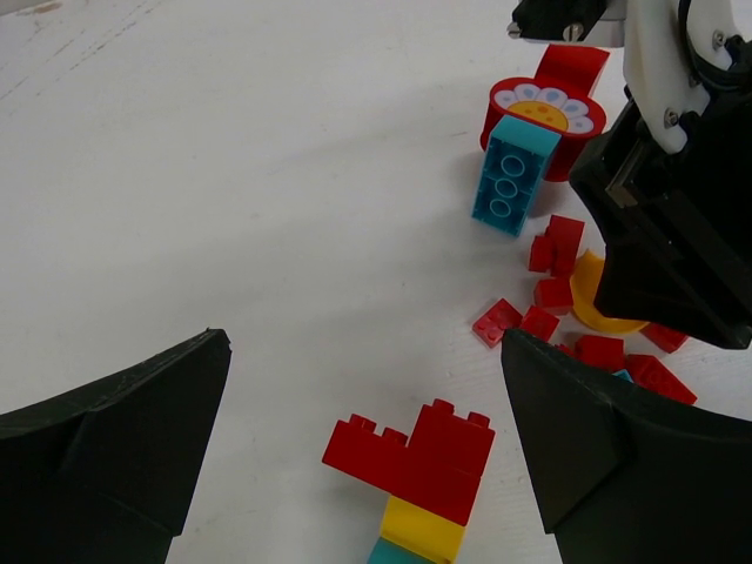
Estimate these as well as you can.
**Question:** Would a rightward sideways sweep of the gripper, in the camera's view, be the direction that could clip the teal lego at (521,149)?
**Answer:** Yes

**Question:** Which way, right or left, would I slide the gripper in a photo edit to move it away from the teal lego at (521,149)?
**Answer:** Left

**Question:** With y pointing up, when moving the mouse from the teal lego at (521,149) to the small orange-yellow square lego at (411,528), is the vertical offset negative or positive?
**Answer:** Negative

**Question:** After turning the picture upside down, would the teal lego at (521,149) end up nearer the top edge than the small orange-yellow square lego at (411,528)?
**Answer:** No

